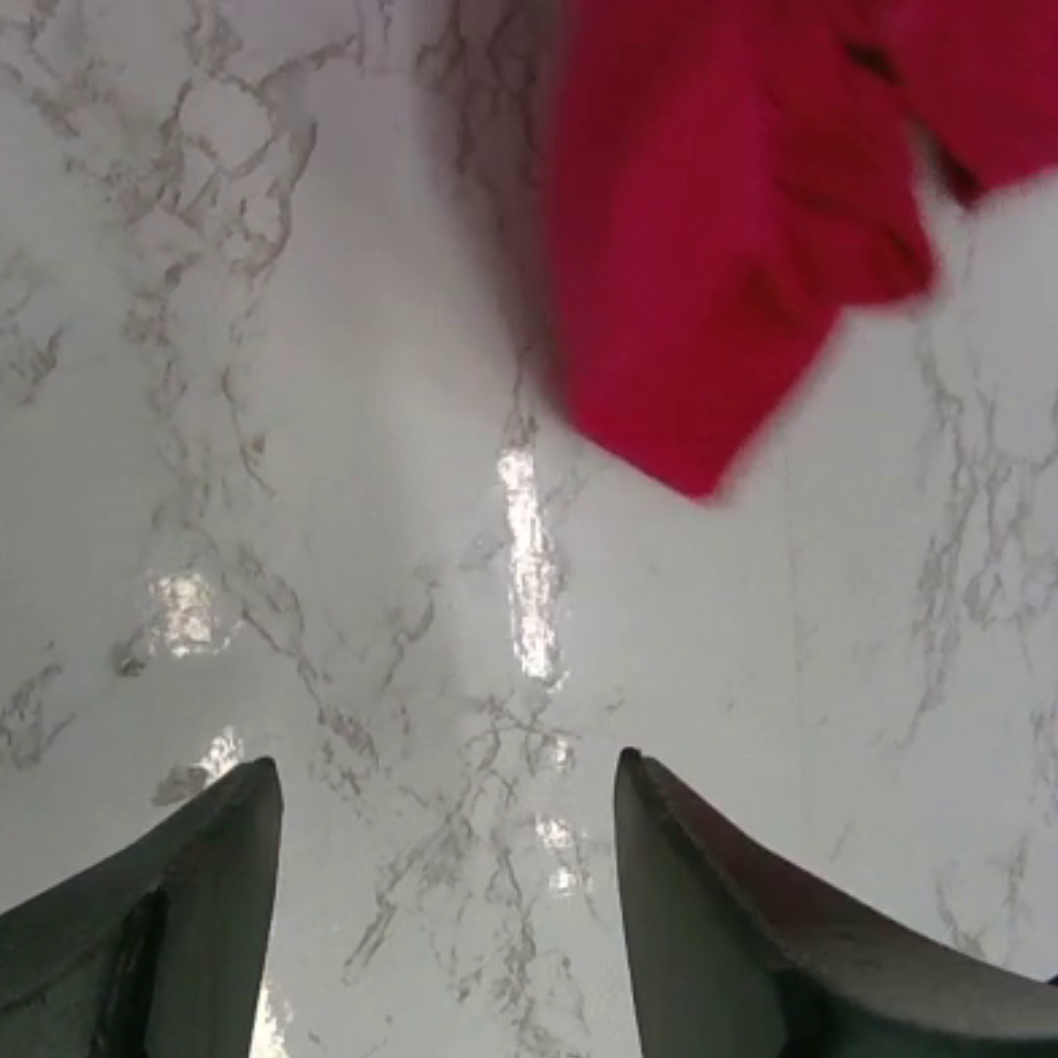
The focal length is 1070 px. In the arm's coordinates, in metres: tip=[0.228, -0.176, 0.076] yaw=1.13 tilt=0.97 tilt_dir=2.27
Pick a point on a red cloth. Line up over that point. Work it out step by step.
Red cloth: pixel (729, 169)
Where the gripper would land: (267, 741)
Offset right in the image: about 0.099 m
Offset up in the image: about 0.123 m
Image right, in the arm's axes = (cos(yaw), sin(yaw)) = (cos(1.13), sin(1.13)) = (0.427, 0.904)
Image up, in the arm's axes = (-sin(yaw), cos(yaw)) = (-0.904, 0.427)
Move = offset right * image right + offset up * image up = 0.099 * (0.427, 0.904) + 0.123 * (-0.904, 0.427) = (-0.069, 0.142) m
Goal = tip + move = (0.228, -0.176) + (-0.069, 0.142) = (0.159, -0.034) m
Distance to move = sqrt((-0.069)^2 + 0.142^2) = 0.158 m
Lined up before the move (within 0.02 m)? 0.158 >= 0.02, so no
